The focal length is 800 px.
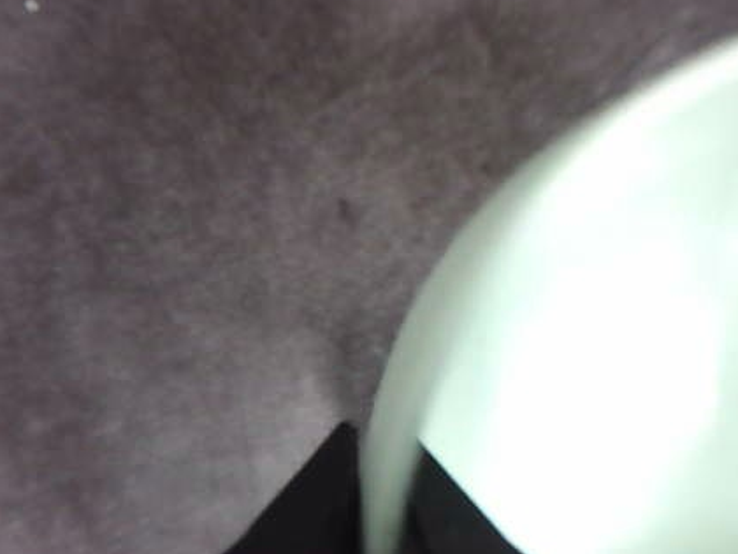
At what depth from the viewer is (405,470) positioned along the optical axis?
0.104 m

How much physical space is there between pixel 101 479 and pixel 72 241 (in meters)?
0.044

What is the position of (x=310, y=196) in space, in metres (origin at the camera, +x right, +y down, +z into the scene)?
(-0.011, -0.015, 0.150)

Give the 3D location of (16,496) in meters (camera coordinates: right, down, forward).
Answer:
(-0.064, 0.040, 0.148)

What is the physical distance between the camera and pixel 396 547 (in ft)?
0.330

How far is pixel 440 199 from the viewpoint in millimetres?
154

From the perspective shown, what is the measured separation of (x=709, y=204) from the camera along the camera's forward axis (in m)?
0.143

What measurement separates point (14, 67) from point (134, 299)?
0.046 metres

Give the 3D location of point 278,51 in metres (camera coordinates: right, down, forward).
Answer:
(-0.017, -0.041, 0.146)

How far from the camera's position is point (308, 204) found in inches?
5.91

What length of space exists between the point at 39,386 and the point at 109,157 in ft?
0.143

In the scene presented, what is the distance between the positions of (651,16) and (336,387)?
96 mm

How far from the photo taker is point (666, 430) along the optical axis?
155mm

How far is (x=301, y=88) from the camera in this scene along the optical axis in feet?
0.484

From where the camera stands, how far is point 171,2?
14.2cm

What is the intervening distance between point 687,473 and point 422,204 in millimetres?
73

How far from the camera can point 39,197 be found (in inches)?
5.61

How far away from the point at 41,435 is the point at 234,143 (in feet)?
0.210
